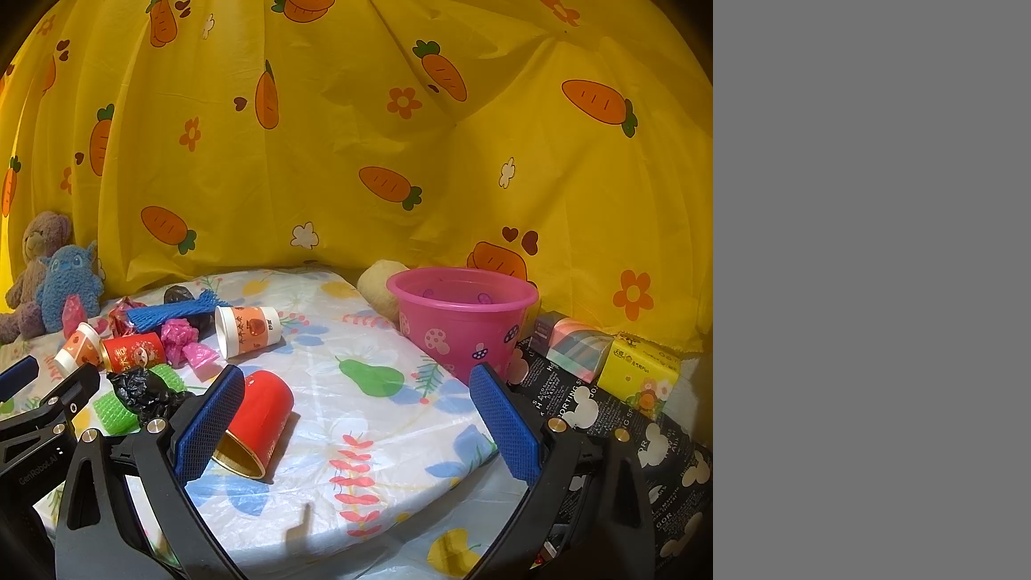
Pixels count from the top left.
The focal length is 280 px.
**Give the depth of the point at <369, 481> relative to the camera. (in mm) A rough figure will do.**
184

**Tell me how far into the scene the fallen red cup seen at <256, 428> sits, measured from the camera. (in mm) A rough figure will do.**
184

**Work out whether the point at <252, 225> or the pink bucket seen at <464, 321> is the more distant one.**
point at <252, 225>

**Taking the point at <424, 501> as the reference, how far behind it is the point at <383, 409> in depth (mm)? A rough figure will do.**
97

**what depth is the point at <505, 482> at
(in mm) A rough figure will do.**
213

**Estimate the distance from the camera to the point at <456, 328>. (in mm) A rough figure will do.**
330

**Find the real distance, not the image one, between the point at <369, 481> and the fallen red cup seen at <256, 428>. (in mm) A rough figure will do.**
99

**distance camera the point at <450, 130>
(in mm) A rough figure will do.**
599

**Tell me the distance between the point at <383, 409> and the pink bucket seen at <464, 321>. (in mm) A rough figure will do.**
146

